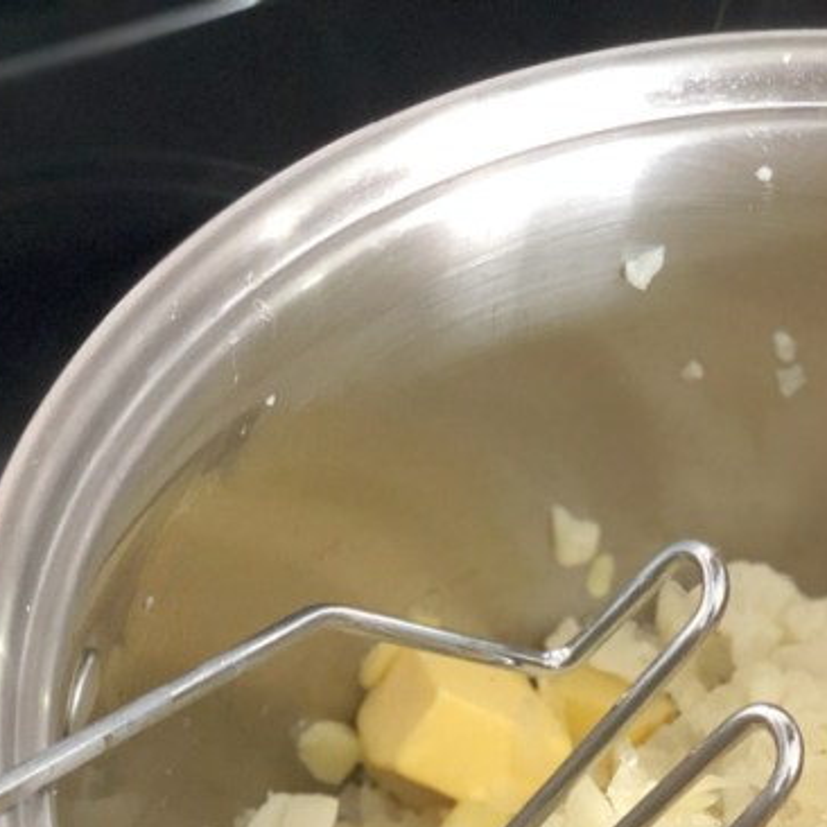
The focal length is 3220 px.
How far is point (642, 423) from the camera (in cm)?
54.7
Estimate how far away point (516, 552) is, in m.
0.558
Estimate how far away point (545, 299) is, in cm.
51.2
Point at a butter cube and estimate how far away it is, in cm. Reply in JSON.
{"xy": [459, 728], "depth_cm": 52.5}
